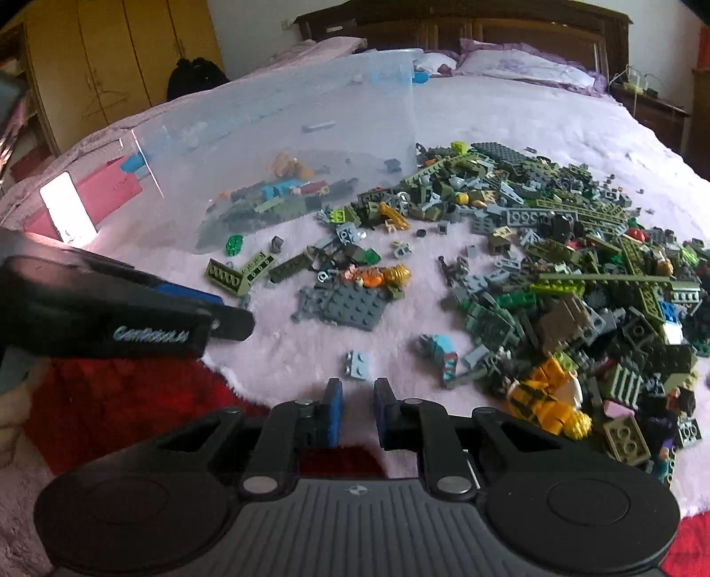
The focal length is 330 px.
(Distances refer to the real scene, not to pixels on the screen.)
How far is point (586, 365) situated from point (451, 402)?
7.4 centimetres

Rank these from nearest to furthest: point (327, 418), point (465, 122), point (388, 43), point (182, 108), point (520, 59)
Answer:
point (327, 418)
point (182, 108)
point (465, 122)
point (520, 59)
point (388, 43)

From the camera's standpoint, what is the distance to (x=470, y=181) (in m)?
0.293

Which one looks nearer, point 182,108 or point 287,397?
point 287,397

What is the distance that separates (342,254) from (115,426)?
0.206 meters

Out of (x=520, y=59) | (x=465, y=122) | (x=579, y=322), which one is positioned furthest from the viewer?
(x=520, y=59)

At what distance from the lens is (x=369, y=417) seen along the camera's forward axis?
156 millimetres

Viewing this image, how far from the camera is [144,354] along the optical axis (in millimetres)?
96

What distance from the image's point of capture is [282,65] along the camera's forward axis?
123.1 cm

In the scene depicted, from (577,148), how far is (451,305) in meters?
0.452

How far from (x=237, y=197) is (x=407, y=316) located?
19.2cm

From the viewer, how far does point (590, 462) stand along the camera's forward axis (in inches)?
2.12

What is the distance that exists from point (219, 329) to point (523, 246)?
8.70 inches

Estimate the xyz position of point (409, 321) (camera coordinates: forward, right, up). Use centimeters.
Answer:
(19.8, 3.1, -0.7)

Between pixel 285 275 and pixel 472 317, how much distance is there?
139 mm

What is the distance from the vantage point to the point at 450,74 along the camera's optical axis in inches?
46.75

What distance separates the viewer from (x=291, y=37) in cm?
179.0

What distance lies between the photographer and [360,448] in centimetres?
14.5

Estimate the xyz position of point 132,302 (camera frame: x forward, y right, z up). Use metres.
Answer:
(0.087, -0.071, 0.003)

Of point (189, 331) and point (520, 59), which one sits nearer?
point (189, 331)

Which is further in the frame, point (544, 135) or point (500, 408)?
point (544, 135)

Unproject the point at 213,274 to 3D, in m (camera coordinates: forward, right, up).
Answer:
(0.256, -0.120, 0.030)

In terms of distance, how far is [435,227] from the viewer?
0.263 meters
